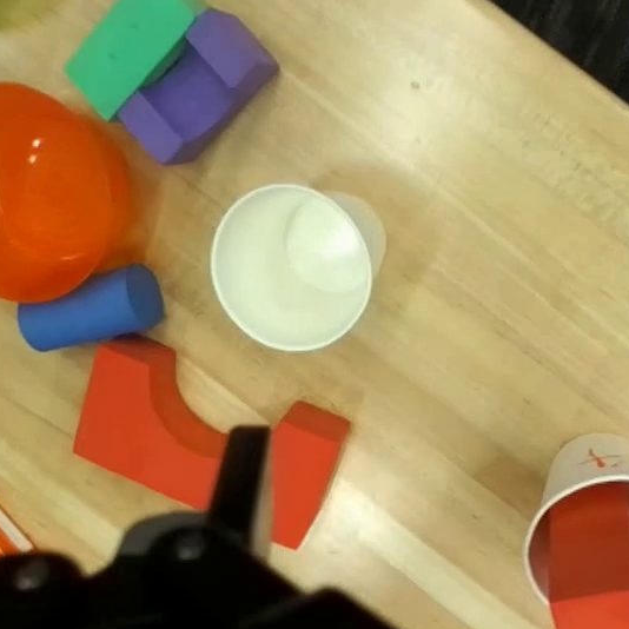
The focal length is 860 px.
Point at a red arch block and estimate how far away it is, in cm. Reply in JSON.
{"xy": [140, 436], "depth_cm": 50.8}
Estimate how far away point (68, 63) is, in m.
0.455
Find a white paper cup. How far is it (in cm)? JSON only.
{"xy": [595, 459], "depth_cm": 43.0}
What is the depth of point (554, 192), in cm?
45.1
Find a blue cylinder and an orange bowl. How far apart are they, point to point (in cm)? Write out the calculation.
Blue cylinder: pixel (113, 306), depth ≈ 48.6 cm
Orange bowl: pixel (25, 194), depth ≈ 52.0 cm
Offset across the image ≈ 9.4 cm
Depth offset = 52.0 - 48.6 = 3.4 cm
Total distance = √(offset across the image² + depth offset²) = √(9.4² + 3.4²) = 10.0 cm
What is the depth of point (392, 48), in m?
0.450
